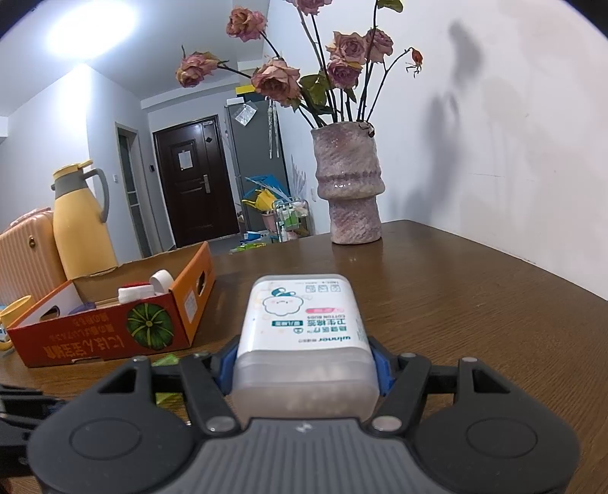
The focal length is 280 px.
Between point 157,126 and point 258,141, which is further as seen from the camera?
point 157,126

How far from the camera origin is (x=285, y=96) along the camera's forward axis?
0.361 meters

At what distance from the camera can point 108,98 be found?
2.358m

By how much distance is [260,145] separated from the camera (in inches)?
111.69

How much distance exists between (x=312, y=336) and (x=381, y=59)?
1.690ft

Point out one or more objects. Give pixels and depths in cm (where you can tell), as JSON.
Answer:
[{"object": "white cotton-swab box", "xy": [304, 334], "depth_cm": 11.8}, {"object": "yellow thermos jug", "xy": [82, 224], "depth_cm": 46.4}, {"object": "orange suitcase", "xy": [27, 251]}]

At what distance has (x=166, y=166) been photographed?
164.50 inches

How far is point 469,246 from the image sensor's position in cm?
45.9

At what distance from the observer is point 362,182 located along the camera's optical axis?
1.657ft

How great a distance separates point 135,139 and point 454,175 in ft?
14.623

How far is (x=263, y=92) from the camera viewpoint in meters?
0.359

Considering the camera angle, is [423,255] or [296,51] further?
[296,51]

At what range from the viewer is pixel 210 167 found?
433.6 centimetres

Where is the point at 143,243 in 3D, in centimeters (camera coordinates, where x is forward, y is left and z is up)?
(357.6, 232.4, 45.6)

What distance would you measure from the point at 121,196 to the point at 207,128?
204.3cm

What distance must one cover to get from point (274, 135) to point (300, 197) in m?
0.982

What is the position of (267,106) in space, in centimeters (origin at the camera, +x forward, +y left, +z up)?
(269.7, 41.6, 184.2)

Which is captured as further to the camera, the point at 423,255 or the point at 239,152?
the point at 239,152
